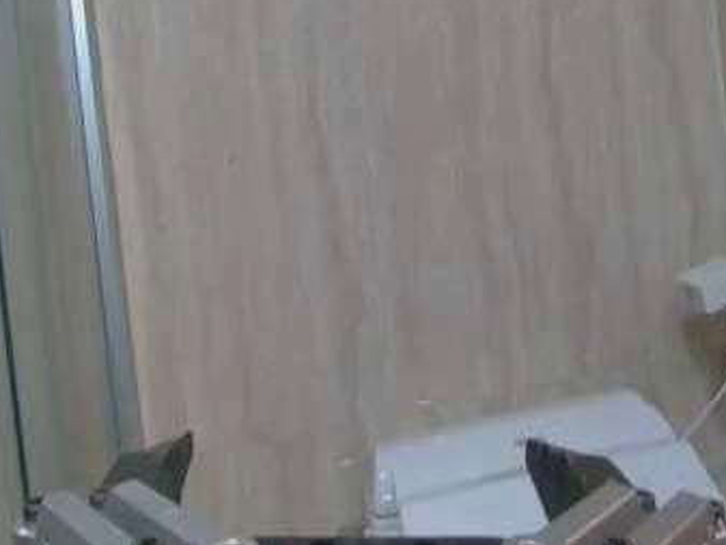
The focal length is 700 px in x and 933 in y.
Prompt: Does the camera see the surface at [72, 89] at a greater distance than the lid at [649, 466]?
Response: Yes

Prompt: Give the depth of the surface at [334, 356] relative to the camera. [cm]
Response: Somewhere near 117 centimeters.

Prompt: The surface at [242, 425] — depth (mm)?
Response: About 1154 millimeters from the camera.

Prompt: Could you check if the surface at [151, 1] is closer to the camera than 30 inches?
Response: No

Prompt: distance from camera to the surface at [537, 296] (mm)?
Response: Estimated at 1208 millimeters.

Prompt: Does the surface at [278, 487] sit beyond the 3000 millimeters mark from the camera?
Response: No

